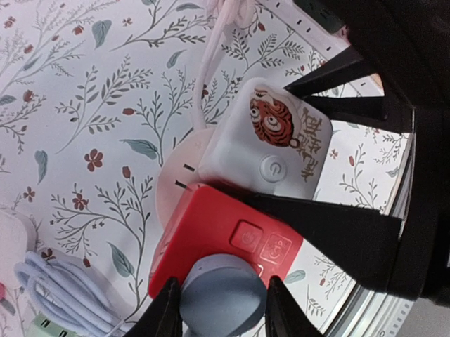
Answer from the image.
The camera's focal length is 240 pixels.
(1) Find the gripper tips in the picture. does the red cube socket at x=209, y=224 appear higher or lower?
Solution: higher
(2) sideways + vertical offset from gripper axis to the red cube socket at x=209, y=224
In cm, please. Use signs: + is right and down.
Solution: (-0.6, -2.3)
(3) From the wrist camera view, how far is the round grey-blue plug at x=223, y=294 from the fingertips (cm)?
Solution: 1.1
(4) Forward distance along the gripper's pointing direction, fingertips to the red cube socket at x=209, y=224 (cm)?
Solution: 1.7
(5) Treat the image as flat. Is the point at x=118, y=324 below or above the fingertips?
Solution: below
